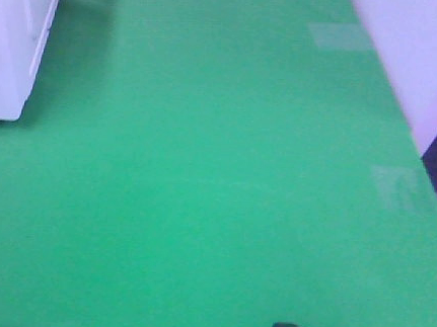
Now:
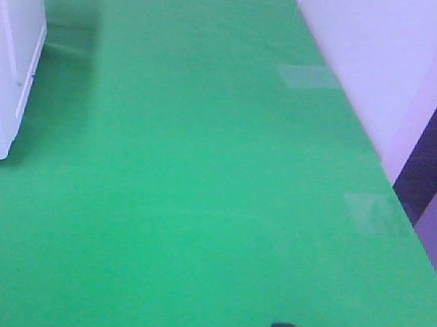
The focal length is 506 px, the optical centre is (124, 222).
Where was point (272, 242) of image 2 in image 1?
[291, 218]
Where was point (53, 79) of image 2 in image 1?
[68, 32]
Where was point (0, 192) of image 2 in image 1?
[11, 155]
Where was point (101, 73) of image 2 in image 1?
[120, 27]
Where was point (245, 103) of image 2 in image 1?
[272, 64]
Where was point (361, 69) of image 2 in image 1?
[399, 30]
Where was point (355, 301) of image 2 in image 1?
[374, 284]
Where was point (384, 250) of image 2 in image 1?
[409, 231]
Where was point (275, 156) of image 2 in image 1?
[300, 124]
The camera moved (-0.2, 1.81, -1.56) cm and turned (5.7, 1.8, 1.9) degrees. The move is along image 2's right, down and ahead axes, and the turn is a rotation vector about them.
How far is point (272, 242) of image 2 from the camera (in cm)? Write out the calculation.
Same point in image 1: (291, 218)
Lens distortion: small
With the camera's turn undone = (291, 218) rotated by (-5.7, -1.8, -1.9) degrees = (275, 263)
Shift in y = 263 − 242 = 21 px
Pixels from centre = 263 − 222 = 41 px
Depth = (focal length × move down − pixels from centre × move ahead) / shift = (506 × 1.81 − 41 × (-1.56)) / 21 = (915.86 − (-63.96)) / 21 = 979.82 / 21 = 46.7 cm
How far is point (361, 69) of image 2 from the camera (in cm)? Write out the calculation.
Same point in image 1: (399, 30)
Lens distortion: small
With the camera's turn undone = (399, 30) rotated by (-5.7, -1.8, -1.9) degrees = (365, 80)
Shift in y = 80 − 69 = 11 px
Pixels from centre = 80 − 222 = -142 px
Depth = (focal length × move down − pixels from centre × move ahead) / shift = (506 × 1.81 − (-142) × (-1.56)) / 11 = (915.86 − 221.52) / 11 = 694.34 / 11 = 63.1 cm
